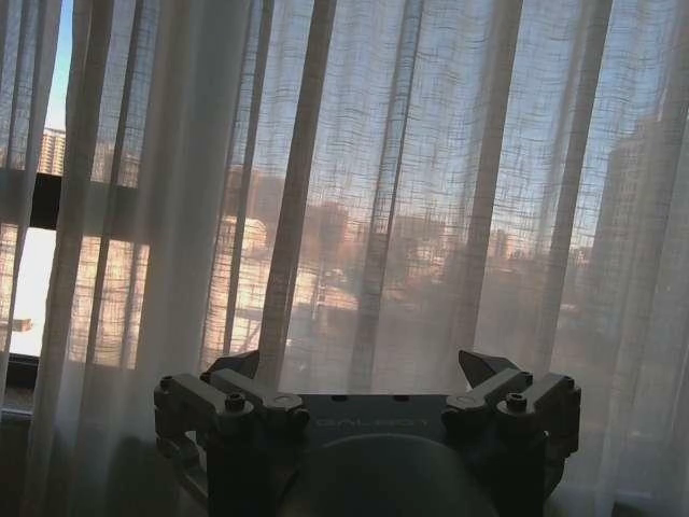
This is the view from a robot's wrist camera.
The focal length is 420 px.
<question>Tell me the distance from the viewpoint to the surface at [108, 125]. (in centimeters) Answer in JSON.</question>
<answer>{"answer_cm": 52.2}</answer>
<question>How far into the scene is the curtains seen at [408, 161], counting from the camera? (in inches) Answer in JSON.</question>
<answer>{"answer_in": 21.5}</answer>
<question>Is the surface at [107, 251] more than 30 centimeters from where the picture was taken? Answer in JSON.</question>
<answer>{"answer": true}</answer>
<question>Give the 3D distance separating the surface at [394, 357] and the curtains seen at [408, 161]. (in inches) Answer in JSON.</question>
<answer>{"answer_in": 10.0}</answer>
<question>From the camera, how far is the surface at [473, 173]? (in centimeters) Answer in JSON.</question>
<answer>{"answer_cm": 54.8}</answer>
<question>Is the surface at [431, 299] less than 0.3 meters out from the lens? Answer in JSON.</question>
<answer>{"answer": false}</answer>
